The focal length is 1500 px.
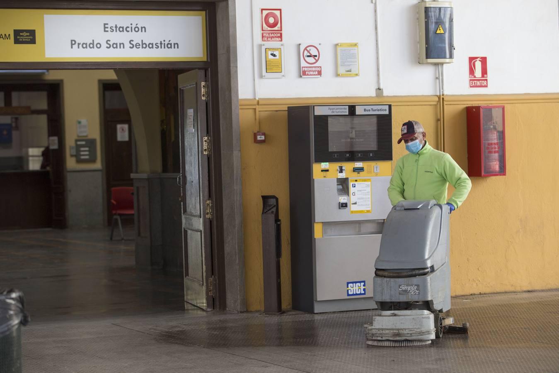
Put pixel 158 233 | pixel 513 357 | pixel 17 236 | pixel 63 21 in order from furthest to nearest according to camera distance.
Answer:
pixel 17 236 > pixel 158 233 > pixel 63 21 > pixel 513 357

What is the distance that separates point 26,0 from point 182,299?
4.15 m

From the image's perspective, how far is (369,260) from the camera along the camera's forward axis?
13.0 m

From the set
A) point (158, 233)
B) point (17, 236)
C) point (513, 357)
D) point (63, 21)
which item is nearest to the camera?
point (513, 357)

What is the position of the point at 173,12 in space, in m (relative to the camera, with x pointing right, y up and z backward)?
(-0.93, 1.52, -13.16)

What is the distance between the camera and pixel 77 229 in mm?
30550

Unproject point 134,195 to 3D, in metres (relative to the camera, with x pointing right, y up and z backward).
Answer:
(-2.00, -0.13, -20.66)

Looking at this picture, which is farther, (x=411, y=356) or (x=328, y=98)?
(x=328, y=98)

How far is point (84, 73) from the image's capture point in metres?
30.7

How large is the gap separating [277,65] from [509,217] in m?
2.87

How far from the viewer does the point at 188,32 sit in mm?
13230

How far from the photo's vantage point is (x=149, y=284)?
17.4 m

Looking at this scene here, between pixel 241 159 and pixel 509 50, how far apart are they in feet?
9.90

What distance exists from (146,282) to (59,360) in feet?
23.8

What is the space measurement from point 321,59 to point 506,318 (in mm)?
2932

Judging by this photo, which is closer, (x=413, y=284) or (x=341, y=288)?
(x=413, y=284)

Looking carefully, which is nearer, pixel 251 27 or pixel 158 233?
pixel 251 27

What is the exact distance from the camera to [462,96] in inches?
562

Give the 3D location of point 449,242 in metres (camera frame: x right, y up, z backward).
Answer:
(1.49, -0.49, -13.12)

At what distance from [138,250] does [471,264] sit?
7.11m

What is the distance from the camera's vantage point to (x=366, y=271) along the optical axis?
13.0 meters

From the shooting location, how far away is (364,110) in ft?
42.0

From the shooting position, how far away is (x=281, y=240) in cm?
1336
